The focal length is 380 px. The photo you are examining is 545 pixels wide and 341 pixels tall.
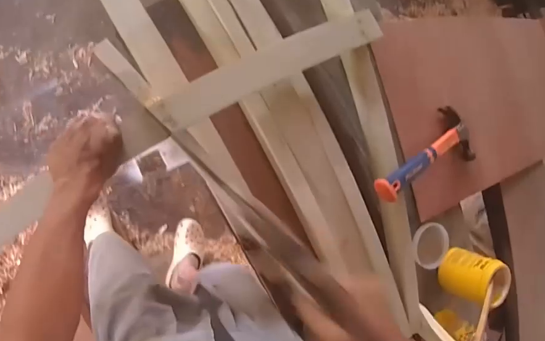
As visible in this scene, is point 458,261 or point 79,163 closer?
point 79,163

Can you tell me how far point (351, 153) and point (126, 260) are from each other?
0.442m

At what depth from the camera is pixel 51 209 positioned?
1.221 feet

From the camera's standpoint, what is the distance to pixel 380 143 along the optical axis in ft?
2.043

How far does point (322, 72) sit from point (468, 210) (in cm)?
77.8

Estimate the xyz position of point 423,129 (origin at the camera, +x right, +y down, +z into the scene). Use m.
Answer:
(0.295, -0.091, 0.710)

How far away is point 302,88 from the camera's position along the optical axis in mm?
593

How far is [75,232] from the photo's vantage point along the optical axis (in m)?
0.378

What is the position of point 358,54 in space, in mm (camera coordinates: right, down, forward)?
(144, -197, 606)

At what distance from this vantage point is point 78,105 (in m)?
1.272

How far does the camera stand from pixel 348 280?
637 mm

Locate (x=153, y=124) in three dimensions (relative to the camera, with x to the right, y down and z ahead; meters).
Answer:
(-0.159, -0.066, 0.503)

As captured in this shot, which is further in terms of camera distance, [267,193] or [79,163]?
[267,193]

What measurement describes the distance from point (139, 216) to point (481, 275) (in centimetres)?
116.3

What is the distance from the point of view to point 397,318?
2.103 feet

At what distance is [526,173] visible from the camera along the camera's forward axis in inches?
34.05

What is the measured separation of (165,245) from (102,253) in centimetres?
69.8

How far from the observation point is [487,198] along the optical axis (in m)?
0.877

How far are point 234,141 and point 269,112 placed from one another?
88mm

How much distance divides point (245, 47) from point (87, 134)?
0.873 ft
